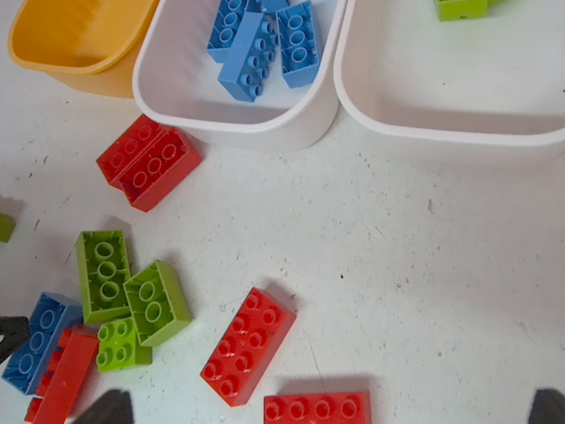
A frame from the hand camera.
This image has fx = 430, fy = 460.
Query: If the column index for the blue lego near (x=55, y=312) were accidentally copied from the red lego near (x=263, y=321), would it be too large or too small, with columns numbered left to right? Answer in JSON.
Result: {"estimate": "too large"}
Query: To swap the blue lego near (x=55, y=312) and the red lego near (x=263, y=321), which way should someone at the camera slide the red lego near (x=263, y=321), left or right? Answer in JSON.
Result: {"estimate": "left"}
